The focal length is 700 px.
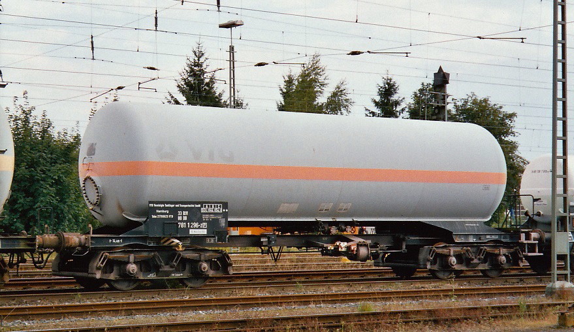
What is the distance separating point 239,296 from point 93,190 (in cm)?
398

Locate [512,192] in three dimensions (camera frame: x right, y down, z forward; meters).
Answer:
(11.30, 1.33, 34.97)

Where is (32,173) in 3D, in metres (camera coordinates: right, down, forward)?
(-7.82, 0.23, 21.47)

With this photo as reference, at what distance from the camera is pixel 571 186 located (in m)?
19.8

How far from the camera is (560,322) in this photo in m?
11.7

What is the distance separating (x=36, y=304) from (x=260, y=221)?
204 inches

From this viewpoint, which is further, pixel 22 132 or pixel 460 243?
pixel 22 132

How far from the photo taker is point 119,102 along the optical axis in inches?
590

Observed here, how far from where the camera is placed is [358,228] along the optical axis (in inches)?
680

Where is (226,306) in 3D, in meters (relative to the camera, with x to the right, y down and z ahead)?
(-1.12, 2.61, 12.95)

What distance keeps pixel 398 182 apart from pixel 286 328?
6.88 metres

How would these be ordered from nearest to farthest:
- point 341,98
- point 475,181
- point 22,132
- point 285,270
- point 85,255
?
point 85,255
point 475,181
point 285,270
point 22,132
point 341,98

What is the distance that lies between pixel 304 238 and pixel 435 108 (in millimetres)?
14620

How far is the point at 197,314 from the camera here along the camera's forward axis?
40.5 ft

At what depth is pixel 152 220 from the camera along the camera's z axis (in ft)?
47.4

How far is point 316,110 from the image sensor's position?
182ft

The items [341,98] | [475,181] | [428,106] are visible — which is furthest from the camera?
[341,98]

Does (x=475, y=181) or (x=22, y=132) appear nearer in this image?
(x=475, y=181)

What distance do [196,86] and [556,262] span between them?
3142cm

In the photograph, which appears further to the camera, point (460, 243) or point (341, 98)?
point (341, 98)

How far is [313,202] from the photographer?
16047 millimetres

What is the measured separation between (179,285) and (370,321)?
225 inches

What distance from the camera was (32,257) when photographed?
1388 centimetres
